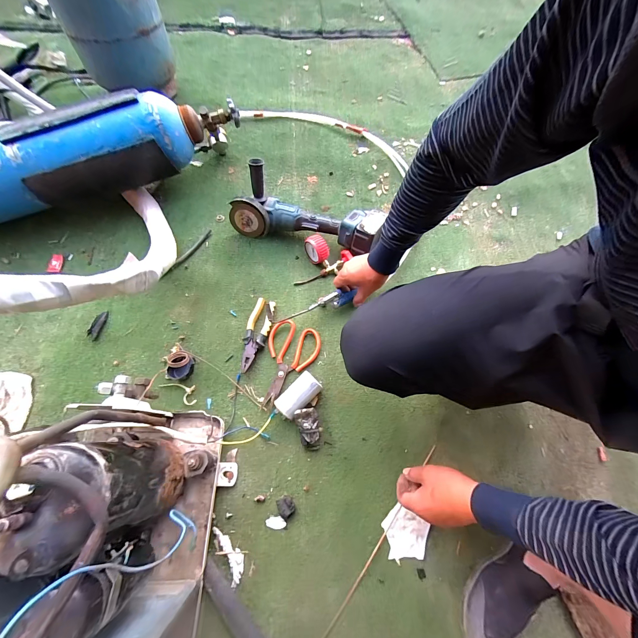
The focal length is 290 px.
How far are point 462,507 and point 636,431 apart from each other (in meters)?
0.225

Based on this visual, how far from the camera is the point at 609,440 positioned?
0.347 metres

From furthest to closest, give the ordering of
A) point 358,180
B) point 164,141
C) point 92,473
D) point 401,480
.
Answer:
1. point 358,180
2. point 164,141
3. point 401,480
4. point 92,473

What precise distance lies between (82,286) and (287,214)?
44.4 cm

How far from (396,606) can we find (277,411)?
1.295 feet

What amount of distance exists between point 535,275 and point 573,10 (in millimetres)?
258

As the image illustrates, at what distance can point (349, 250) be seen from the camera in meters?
0.707

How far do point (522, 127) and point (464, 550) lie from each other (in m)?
0.678

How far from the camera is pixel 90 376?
623mm

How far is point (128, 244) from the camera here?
73.9 centimetres

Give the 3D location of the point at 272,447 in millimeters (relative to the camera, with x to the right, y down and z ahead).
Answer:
(-95, 262, 585)

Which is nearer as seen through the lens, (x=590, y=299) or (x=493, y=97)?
(x=493, y=97)

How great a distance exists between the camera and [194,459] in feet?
1.671

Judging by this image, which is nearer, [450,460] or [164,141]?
[450,460]

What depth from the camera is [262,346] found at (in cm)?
63.8

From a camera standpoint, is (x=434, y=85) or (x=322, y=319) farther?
(x=434, y=85)

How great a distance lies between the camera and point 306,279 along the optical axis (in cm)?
71.2

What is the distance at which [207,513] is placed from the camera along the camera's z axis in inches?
21.19

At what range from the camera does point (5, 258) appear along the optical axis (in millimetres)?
730

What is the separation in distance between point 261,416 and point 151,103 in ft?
2.384

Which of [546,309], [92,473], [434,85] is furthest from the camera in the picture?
[434,85]

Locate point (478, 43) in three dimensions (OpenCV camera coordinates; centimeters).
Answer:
(61.3, -106.0, 110.4)

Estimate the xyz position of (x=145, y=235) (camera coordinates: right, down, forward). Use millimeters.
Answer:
(-451, -217, 745)
